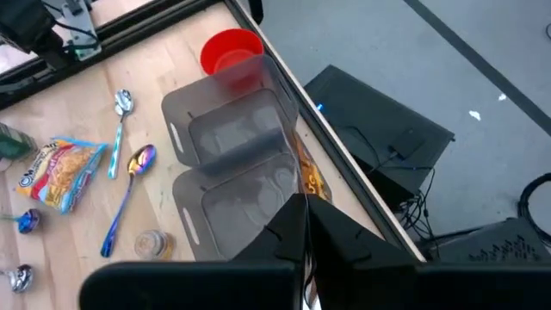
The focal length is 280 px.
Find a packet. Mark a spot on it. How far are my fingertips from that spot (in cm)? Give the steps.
Where the fingertips would meet: at (303, 204), depth ≈ 10.9 cm
Packet: at (56, 179), depth ≈ 45.5 cm
Ahead = object depth − fingertip depth = 45.5 − 10.9 = 34.6 cm
Right of the fingertips ≈ -37.5 cm
Down from the fingertips ≈ 1.9 cm
Total distance = √(ahead² + right² + down²) = √(34.6² + (-37.5)² + 1.9²) = 51.1 cm
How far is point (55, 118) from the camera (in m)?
0.557
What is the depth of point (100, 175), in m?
0.500
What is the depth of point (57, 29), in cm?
60.4
